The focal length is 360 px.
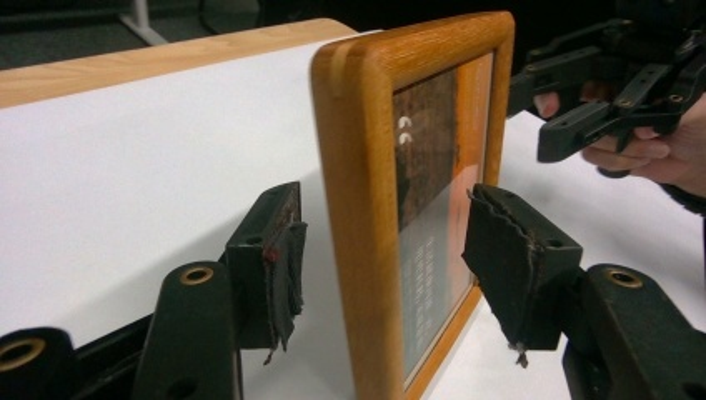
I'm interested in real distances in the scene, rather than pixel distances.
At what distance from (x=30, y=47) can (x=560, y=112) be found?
1755 millimetres

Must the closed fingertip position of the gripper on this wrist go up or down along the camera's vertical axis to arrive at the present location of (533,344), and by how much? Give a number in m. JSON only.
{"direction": "down", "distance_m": 0.024}

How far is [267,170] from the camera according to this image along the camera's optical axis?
0.29 meters

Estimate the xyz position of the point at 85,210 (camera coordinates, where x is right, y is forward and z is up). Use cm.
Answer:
(-16.4, 21.9, -0.6)

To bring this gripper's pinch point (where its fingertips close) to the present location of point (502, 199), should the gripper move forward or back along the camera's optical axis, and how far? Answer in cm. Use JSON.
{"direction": "back", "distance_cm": 2.3}

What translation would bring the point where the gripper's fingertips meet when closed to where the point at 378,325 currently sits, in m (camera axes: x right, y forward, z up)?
(-0.001, 0.014, -0.037)

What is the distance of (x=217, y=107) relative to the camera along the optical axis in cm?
32.7

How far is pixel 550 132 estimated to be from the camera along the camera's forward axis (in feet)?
0.65

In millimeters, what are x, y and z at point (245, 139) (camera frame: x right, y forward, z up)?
(-91, 306, 52)

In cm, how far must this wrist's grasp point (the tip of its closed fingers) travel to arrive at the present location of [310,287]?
12.6

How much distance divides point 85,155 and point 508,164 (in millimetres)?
385

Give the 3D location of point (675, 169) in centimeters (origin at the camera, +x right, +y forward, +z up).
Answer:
(24.2, 27.0, 2.3)

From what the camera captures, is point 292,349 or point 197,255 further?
point 197,255

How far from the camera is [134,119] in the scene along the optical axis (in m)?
0.29

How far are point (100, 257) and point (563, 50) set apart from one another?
32.0cm

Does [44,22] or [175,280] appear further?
[44,22]

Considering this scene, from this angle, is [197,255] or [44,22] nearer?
[197,255]

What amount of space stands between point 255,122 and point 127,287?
180mm

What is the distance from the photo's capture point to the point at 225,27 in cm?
178.4

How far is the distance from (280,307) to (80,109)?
0.29 metres

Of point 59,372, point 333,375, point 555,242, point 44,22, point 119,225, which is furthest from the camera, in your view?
point 44,22

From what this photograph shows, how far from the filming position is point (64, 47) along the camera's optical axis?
1.35m

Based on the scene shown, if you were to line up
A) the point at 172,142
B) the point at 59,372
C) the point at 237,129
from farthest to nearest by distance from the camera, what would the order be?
1. the point at 237,129
2. the point at 172,142
3. the point at 59,372

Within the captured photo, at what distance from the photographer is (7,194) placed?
8.39 inches

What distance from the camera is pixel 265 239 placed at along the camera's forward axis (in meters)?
0.07

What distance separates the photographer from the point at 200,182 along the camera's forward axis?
26.0 centimetres
